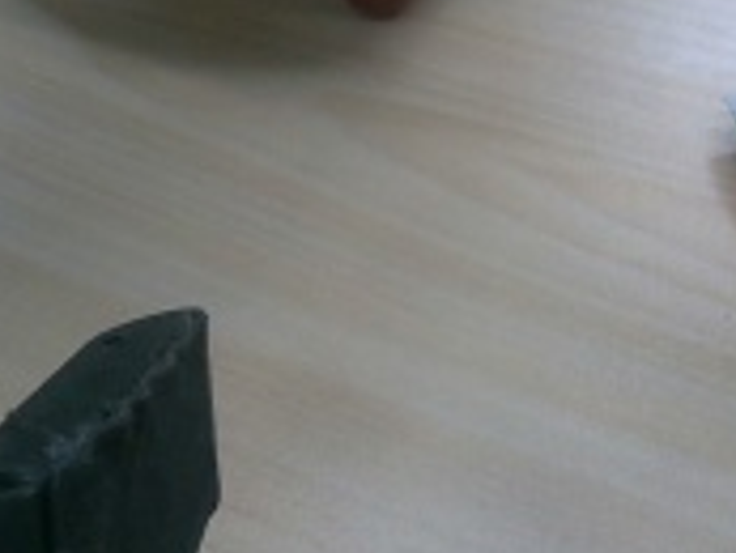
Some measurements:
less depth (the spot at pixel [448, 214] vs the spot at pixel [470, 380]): the spot at pixel [470, 380]
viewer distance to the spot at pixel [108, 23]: 22.9 cm
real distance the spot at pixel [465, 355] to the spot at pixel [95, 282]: 7.1 cm
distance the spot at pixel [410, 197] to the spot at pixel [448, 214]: 0.9 cm
